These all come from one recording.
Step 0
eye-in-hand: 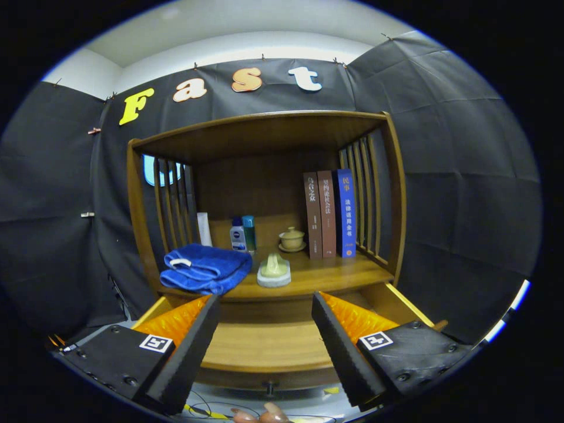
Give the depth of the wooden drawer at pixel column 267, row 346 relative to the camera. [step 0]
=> about 30.0 cm
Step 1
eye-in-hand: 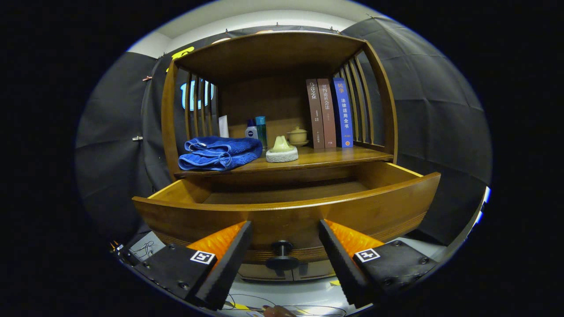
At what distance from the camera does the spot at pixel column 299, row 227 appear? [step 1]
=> about 13.6 cm
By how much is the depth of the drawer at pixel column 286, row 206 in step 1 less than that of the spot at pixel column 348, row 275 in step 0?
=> 25.9 cm
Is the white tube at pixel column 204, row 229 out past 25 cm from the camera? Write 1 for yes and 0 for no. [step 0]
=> 1
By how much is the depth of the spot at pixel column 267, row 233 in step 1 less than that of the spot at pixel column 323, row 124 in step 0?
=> 22.3 cm
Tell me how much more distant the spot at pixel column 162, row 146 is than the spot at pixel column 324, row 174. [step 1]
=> about 38.6 cm
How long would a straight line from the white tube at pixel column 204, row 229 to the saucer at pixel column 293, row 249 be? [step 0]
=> about 29.8 cm
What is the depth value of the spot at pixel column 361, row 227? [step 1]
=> about 13.9 cm
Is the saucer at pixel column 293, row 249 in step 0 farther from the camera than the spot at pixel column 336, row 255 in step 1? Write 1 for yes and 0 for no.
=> 1
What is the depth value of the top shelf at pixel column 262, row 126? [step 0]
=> about 34.9 cm
